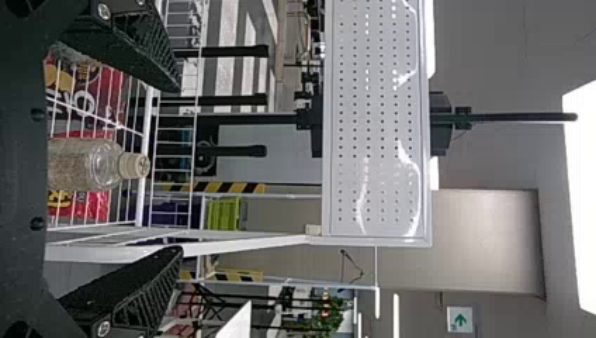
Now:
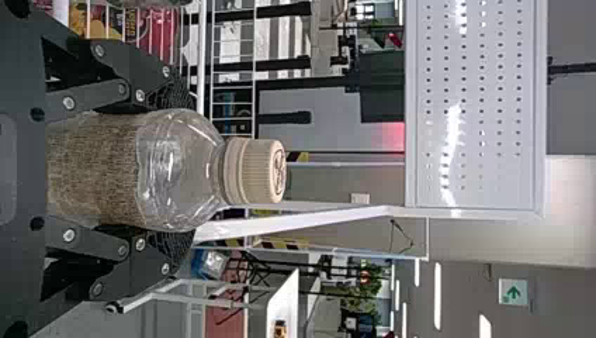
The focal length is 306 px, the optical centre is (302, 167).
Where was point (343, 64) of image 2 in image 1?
[306, 98]
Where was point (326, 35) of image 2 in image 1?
[291, 72]
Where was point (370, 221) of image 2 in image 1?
[324, 252]
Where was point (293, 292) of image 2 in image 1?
[243, 325]
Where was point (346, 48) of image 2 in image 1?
[309, 84]
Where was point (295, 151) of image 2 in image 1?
[252, 182]
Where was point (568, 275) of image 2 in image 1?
[504, 300]
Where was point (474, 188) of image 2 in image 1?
[377, 219]
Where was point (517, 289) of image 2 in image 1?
[464, 316]
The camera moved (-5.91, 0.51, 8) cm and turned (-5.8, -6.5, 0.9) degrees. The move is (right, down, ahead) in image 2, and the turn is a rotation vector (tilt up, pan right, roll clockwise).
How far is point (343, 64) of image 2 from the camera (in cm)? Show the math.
Match in image 1: (306, 98)
Lens distortion: small
With the camera's turn undone = (306, 98) rotated by (5.8, 6.5, -0.9) degrees = (340, 64)
Parallax in x = 340 - 343 = -3 px, too small to triangulate
Estimated depth ≈ 846.0 cm
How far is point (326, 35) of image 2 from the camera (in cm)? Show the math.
Match in image 1: (291, 72)
Lens distortion: small
With the camera's turn undone = (291, 72) rotated by (5.8, 6.5, -0.9) degrees = (324, 36)
Parallax in x = 324 - 326 = -2 px, too small to triangulate
Estimated depth ≈ 726.7 cm
